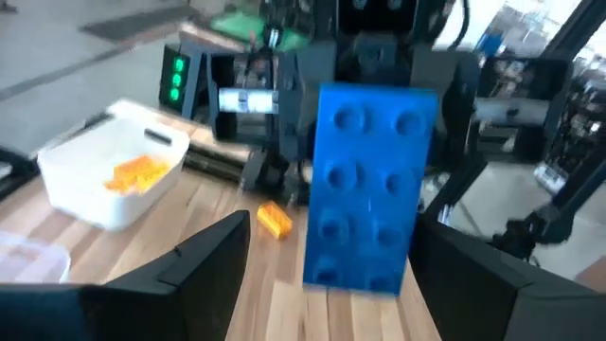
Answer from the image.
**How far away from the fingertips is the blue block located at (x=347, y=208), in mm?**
31 mm

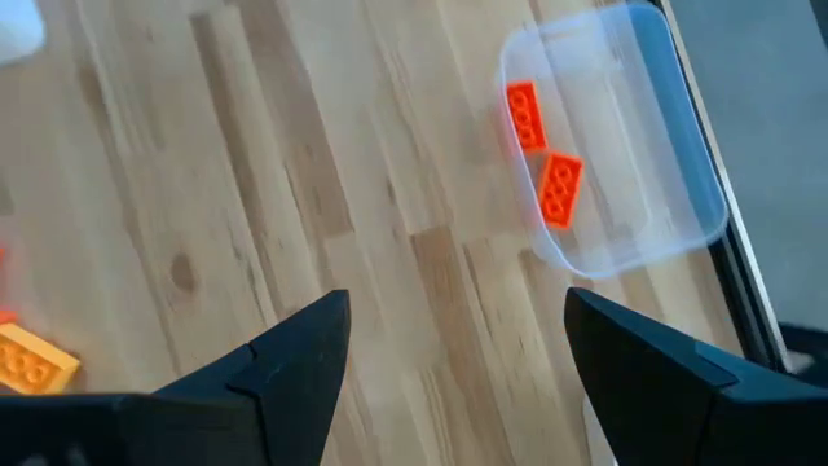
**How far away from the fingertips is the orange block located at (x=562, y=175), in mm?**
316 mm

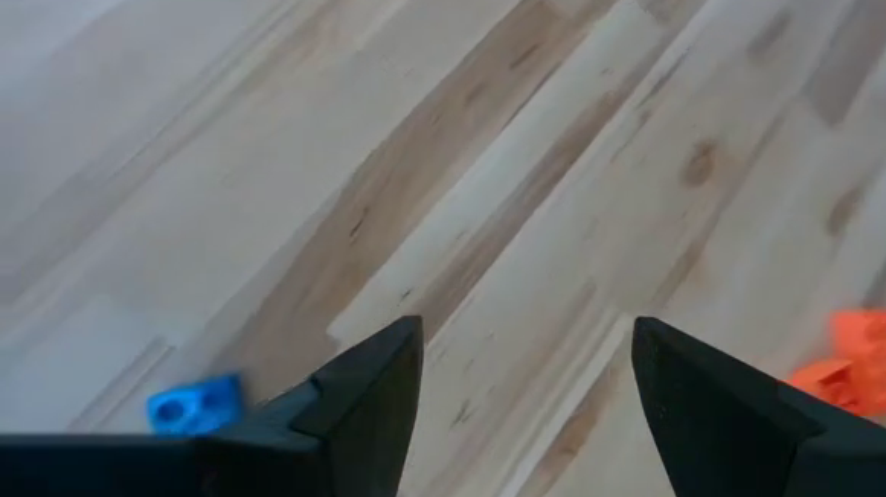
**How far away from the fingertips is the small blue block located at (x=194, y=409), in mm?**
171 mm

